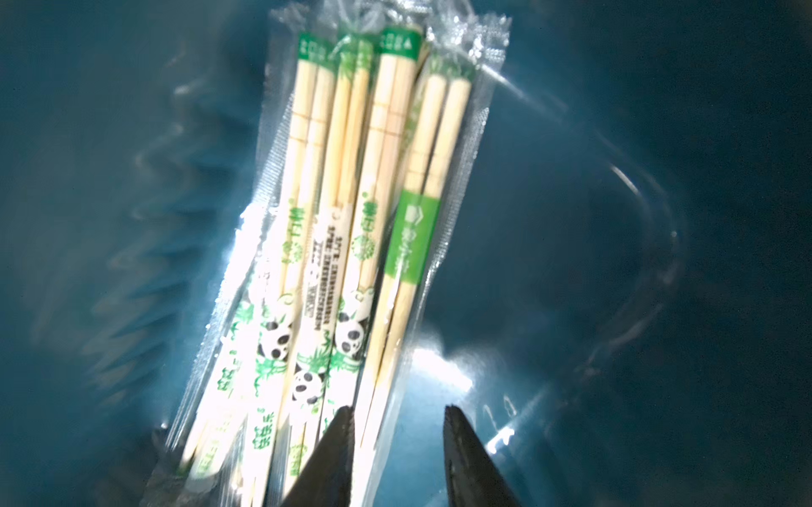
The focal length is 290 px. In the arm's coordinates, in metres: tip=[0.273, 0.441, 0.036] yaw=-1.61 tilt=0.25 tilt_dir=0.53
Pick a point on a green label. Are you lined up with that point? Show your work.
Green label: at (415, 217)
Spot straight below the gripper: (404, 382)
Offset right in the image ≈ 0.003 m
Offset up in the image ≈ 0.061 m
Image right, in the arm's axes = (cos(yaw), sin(yaw)) = (cos(-1.61), sin(-1.61)) = (-0.039, -0.999)
Image up, in the arm's axes = (-sin(yaw), cos(yaw)) = (0.999, -0.039)
Move = offset right * image right + offset up * image up = 0.003 * (-0.039, -0.999) + 0.061 * (0.999, -0.039) = (0.061, -0.005) m
New position = tip + move = (0.273, 0.441) + (0.061, -0.005) = (0.334, 0.436) m
Length of the move = sqrt(0.061^2 + (-0.005)^2) = 0.061 m
Lined up (within 0.02 m)? 0.061 >= 0.02, so no
